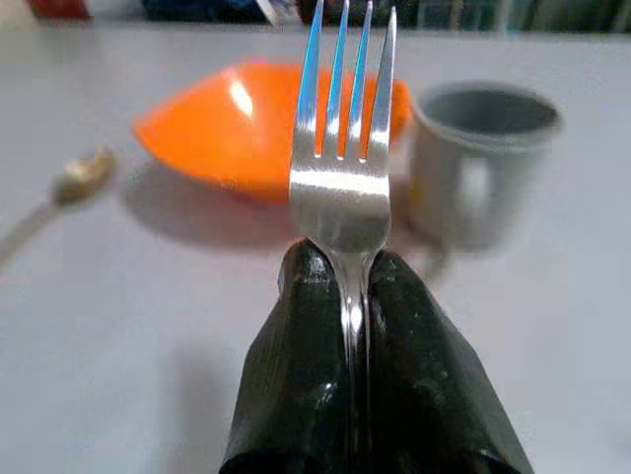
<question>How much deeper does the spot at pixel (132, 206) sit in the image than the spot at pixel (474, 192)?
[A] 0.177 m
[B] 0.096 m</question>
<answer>[B]</answer>
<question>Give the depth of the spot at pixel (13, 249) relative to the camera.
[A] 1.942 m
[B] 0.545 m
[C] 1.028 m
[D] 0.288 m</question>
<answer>[D]</answer>
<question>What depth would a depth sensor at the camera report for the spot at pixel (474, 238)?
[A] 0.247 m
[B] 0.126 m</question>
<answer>[A]</answer>
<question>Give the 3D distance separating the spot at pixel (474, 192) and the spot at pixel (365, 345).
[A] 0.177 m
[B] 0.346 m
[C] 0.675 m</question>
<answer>[A]</answer>
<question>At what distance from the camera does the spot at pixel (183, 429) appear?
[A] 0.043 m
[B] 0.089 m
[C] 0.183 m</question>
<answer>[C]</answer>
